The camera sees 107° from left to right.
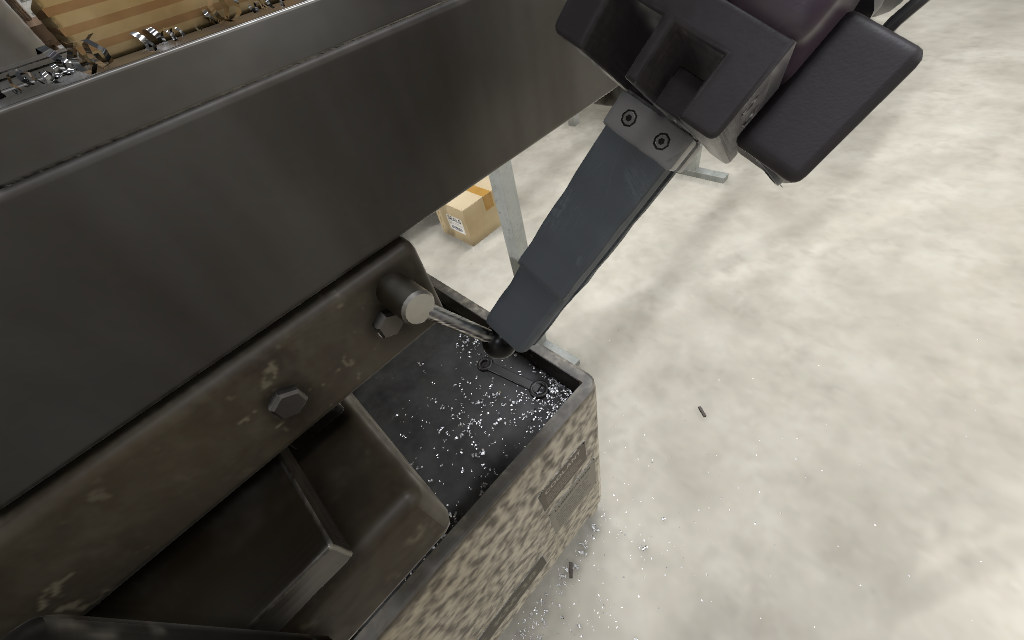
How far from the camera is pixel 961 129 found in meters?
1.475

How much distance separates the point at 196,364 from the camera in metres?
0.130

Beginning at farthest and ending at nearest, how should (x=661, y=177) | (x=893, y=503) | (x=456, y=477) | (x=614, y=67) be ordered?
(x=893, y=503)
(x=456, y=477)
(x=661, y=177)
(x=614, y=67)

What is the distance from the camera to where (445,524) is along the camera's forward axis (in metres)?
0.198

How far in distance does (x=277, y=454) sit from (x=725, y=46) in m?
0.202

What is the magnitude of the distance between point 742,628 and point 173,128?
38.26 inches

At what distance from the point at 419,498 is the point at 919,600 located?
38.60 inches

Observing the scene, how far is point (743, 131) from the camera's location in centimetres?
11.0

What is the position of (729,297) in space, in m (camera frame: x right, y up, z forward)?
(0.658, 0.068, 1.162)

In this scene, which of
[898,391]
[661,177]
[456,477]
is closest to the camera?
[661,177]

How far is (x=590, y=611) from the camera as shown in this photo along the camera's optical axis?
738 mm

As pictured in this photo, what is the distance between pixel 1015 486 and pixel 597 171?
1.179 metres

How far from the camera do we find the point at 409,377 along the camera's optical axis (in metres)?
0.562

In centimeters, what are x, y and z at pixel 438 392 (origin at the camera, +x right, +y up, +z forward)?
(-10.2, -10.1, 53.5)

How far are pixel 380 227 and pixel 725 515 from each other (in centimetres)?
92.5

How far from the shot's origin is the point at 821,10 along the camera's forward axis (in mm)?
68

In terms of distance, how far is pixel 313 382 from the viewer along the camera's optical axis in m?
0.162

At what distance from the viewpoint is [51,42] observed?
262mm

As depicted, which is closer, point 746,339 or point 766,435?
point 766,435

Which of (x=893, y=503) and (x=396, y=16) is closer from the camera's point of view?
(x=396, y=16)

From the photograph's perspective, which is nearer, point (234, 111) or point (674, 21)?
point (674, 21)

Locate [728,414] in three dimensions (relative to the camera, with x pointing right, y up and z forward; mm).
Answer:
(526, -230, 933)

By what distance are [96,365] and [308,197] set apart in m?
0.078
